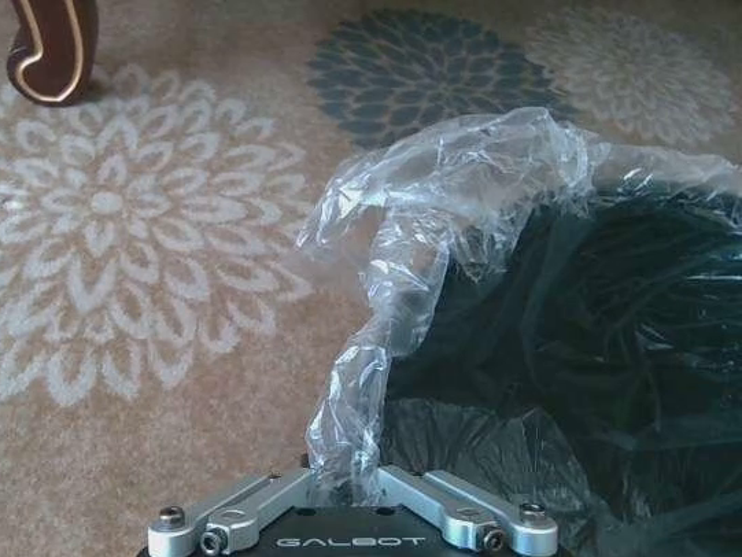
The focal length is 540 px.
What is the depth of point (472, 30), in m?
0.81
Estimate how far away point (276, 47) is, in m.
0.72
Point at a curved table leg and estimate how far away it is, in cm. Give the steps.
Location: (51, 48)
Edge pixels: (10, 53), (95, 53)
Size in pixels = 95 - 10 = 85 px
Actual size ≈ 8.8 cm
Distance from the camera = focal length * actual size / size in pixels = 540 * 8.8 / 85 = 55.9 cm
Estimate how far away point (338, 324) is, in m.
0.52
